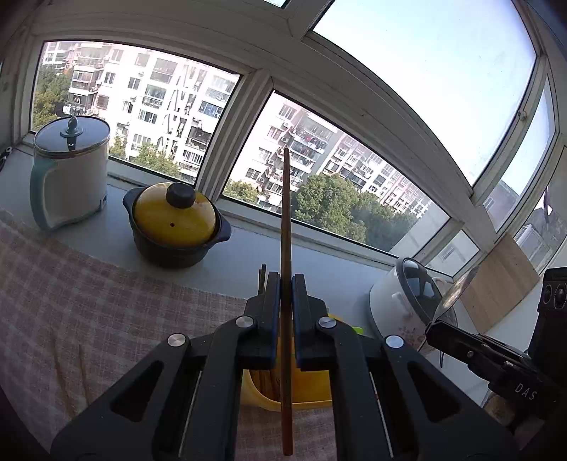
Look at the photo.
[INFO] the point at column 247, row 237 z-depth: 510 mm
[INFO] distance camera to the point at column 107, row 178: 385 mm
[INFO] camera range to the point at column 279, row 218: 595 mm
[INFO] straight-line distance the point at column 247, row 237 to the point at column 185, row 145: 258 mm
[INFO] the point at column 209, row 129 distance from viewpoint: 419 mm
